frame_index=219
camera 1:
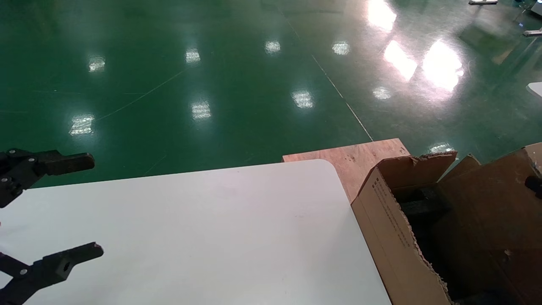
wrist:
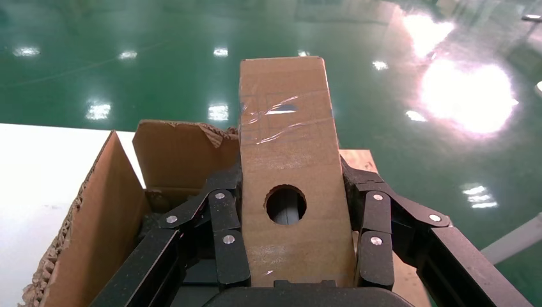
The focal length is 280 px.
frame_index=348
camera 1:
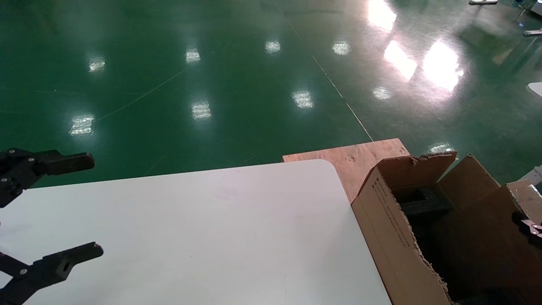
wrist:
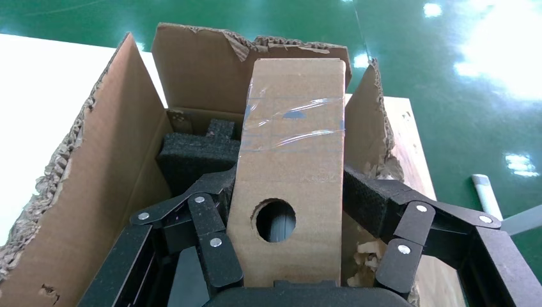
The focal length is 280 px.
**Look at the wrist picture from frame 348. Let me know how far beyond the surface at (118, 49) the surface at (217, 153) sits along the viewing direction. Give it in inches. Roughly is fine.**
around 5 in

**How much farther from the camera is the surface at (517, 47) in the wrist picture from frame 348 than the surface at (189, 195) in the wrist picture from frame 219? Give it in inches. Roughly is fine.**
49 in

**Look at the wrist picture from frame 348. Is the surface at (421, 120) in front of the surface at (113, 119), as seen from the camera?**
no

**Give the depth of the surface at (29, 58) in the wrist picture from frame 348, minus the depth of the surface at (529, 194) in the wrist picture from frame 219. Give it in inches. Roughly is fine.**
-38 in

